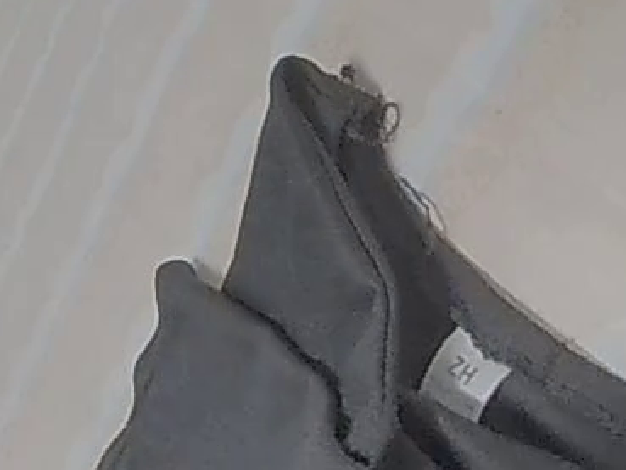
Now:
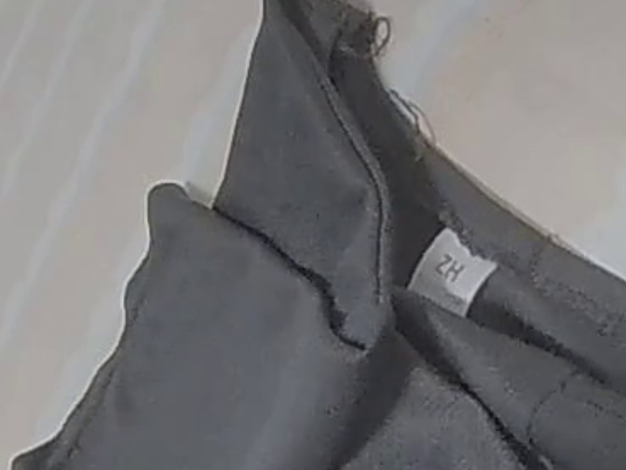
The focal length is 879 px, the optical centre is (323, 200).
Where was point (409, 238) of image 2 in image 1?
[419, 339]
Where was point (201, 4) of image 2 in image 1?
[206, 75]
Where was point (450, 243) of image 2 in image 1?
[463, 344]
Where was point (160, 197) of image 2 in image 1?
[168, 275]
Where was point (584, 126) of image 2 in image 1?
[600, 228]
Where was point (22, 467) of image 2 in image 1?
out of view
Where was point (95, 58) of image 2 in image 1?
[101, 123]
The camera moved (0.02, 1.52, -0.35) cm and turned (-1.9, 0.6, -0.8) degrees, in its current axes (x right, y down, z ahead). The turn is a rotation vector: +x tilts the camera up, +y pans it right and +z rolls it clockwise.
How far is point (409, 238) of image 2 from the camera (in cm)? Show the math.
Match in image 1: (419, 339)
Lens distortion: small
With the camera's turn undone = (419, 339) rotated by (1.9, -0.6, 0.8) degrees = (408, 310)
Parallax in y = 310 - 238 = 72 px
Pixels from centre = 310 - 200 = 110 px
Depth = (focal length * move down - pixels from centre * move ahead) / parallax = (879 * 1.52 - 110 * (-0.35)) / 72 = (1336.08 - (-38.5)) / 72 = 1374.58 / 72 = 19.1 cm
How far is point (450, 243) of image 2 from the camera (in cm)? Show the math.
Match in image 1: (463, 344)
Lens distortion: small
With the camera's turn undone = (463, 344) rotated by (1.9, -0.6, 0.8) degrees = (451, 316)
Parallax in y = 316 - 243 = 73 px
Pixels from centre = 316 - 200 = 116 px
Depth = (focal length * move down - pixels from centre * move ahead) / parallax = (879 * 1.52 - 116 * (-0.35)) / 73 = (1336.08 - (-40.6)) / 73 = 1376.68 / 73 = 18.9 cm
